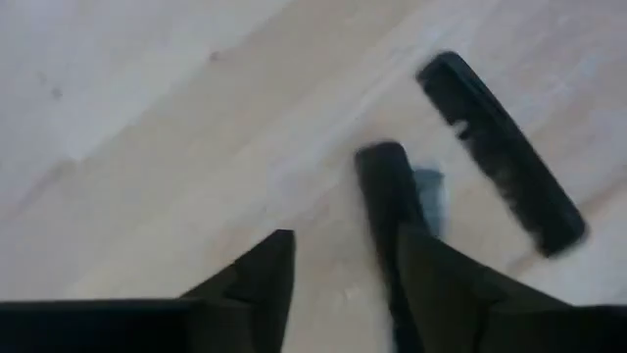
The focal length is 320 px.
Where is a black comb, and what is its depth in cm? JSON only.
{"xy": [471, 109], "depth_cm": 17.5}
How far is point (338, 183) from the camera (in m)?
0.171
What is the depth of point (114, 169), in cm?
16.6
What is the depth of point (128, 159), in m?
0.167
